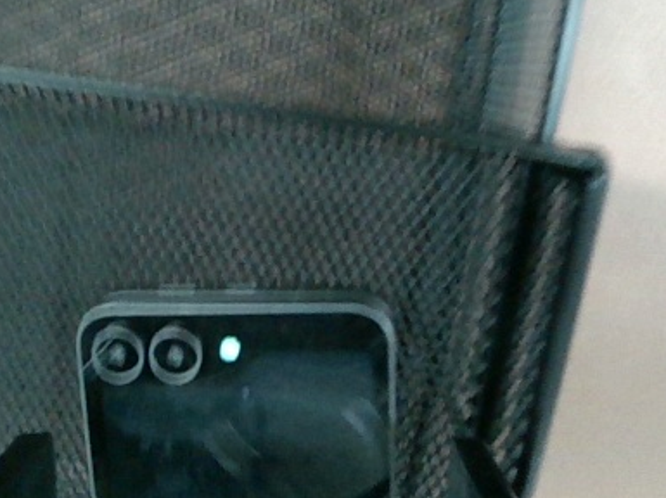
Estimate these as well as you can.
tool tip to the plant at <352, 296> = Plant not found
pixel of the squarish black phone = <239, 459>
